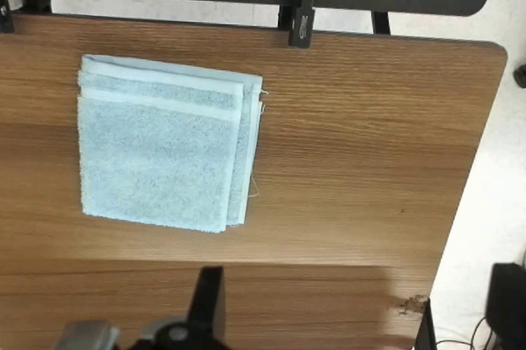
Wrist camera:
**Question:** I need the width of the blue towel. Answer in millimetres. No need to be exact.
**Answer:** 175 mm

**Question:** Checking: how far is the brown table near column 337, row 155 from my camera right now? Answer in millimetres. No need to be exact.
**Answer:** 531 mm

